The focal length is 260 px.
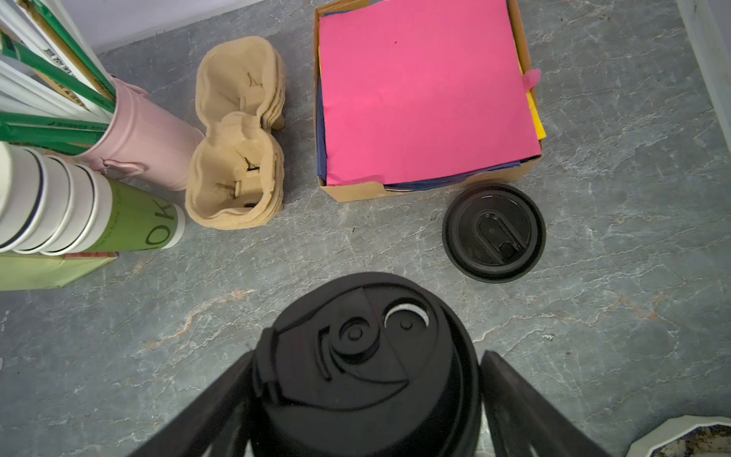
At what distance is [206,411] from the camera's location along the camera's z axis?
66 mm

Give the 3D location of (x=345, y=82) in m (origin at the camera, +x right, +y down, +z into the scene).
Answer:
(-0.027, -0.139, 0.277)

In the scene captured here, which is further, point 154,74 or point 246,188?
point 154,74

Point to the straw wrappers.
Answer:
(59, 75)

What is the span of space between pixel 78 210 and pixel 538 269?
45.3cm

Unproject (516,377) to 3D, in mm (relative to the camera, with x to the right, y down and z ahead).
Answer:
(45, 45, 78)

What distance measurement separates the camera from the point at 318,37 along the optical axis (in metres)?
0.293

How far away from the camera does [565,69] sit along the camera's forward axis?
28.5 cm

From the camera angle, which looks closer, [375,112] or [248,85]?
[375,112]

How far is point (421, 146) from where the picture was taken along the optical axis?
25.3 cm

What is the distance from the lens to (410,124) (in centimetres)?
25.9

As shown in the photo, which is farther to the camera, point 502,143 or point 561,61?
point 561,61

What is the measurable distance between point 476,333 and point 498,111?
0.204 metres

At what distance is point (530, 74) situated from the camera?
0.761 ft

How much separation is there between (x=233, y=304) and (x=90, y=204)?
169 millimetres

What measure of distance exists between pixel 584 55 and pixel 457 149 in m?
0.192

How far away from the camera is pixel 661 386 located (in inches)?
8.83

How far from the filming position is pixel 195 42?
408 millimetres
